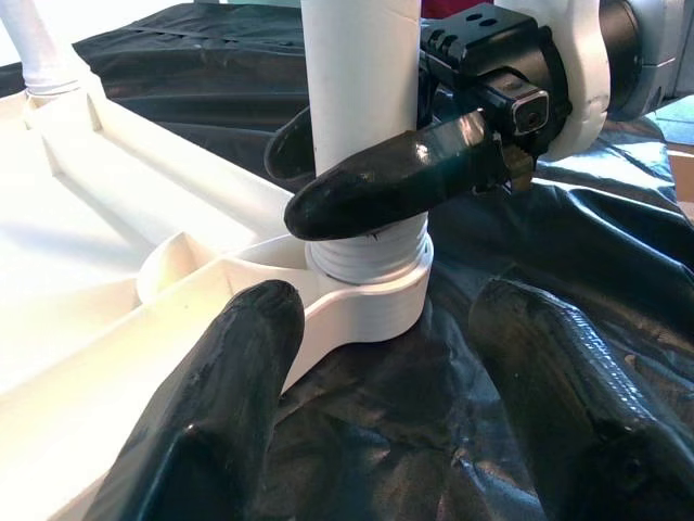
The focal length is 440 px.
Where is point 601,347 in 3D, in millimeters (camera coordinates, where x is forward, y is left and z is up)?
(68, -38, -13)

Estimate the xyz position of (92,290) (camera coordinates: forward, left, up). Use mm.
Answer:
(187, 113, -12)

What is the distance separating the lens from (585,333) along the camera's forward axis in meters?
0.07

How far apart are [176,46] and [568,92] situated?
453mm

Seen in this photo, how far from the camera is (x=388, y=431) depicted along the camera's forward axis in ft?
0.50

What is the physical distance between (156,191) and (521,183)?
19.0 centimetres

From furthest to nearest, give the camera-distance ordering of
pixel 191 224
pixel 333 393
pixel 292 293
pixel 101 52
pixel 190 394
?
pixel 101 52
pixel 191 224
pixel 333 393
pixel 292 293
pixel 190 394

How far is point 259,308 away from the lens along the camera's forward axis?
82mm

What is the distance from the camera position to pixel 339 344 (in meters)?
0.17

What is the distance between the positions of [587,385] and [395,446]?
0.324 ft

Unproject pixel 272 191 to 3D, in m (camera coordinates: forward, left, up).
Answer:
(0.195, 0.036, 0.031)

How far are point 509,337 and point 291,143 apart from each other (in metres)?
0.13

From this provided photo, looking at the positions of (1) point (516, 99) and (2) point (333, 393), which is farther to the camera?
(2) point (333, 393)

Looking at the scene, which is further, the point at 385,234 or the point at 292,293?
the point at 385,234

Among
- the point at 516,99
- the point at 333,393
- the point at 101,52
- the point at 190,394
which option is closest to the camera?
the point at 190,394

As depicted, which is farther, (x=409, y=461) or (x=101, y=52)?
(x=101, y=52)

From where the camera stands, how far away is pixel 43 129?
0.916ft

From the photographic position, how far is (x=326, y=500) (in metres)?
0.14

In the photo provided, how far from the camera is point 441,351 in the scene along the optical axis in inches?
6.89

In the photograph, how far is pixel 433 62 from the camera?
5.66 inches

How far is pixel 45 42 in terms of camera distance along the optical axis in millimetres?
291

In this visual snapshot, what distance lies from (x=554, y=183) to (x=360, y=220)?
16.5cm

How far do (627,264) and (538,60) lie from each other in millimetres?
119
